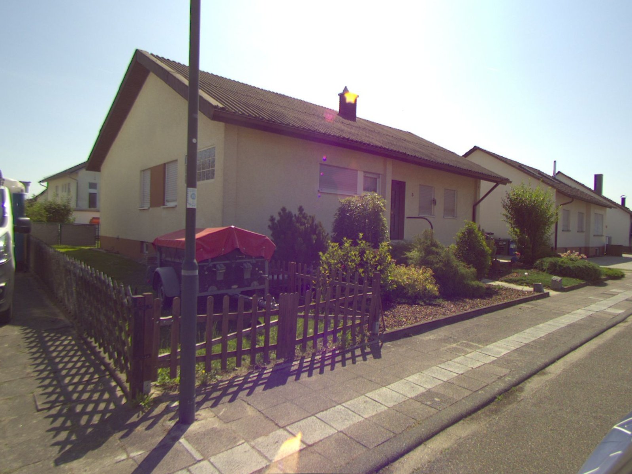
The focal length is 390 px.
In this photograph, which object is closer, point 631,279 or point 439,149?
point 631,279

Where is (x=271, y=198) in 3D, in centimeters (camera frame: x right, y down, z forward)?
(-112, -95, 994)

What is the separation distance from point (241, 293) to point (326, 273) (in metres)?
1.64

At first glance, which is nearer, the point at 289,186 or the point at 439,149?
the point at 289,186

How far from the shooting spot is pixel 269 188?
389 inches

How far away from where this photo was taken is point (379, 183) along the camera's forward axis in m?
12.9

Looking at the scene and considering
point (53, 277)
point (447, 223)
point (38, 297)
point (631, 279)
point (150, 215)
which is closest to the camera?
point (38, 297)

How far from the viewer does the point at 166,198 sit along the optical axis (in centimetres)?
1180

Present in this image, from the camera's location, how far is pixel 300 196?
10.5 m

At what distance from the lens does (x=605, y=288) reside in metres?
10.8

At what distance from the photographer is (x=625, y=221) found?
39354mm

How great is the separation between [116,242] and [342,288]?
1274cm

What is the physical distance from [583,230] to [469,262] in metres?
24.5

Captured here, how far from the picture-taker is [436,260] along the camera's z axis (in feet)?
27.2

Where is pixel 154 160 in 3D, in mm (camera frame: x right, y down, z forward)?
(-5111, -2321, 12304)

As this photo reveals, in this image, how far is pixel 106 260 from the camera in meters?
12.3

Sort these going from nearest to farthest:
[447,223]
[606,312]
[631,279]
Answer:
1. [606,312]
2. [631,279]
3. [447,223]

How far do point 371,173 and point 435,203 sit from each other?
183 inches

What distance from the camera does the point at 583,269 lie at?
12.2m

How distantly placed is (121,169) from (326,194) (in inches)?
350

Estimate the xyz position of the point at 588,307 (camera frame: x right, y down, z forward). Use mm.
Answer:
(5522, 1369, 8024)

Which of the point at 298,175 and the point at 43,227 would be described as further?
the point at 43,227

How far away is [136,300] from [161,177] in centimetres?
621
